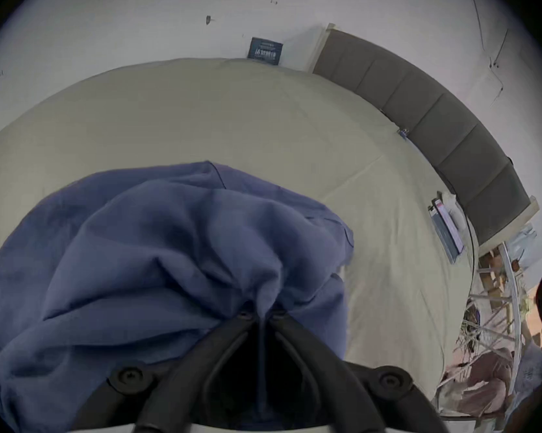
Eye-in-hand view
Input: Where along the depth axis is the spot at pixel (x=400, y=277), counting from the camera?
Output: 17.5 centimeters from the camera.
Input: How much distance lies between the spot at pixel (x=374, y=107) and the spot at pixel (x=258, y=164), point to point?
Output: Estimated: 68.2 centimeters.
Input: Check: the spot at pixel (x=120, y=126) nearer than 30 centimeters to camera?
Output: Yes
Input: Camera-to-spot at pixel (x=374, y=107) range?
Output: Looks like 57.3 centimeters.
Input: How far is the spot at pixel (x=140, y=133) from where the picture was taken?
Output: I'd say 16.8 centimeters.
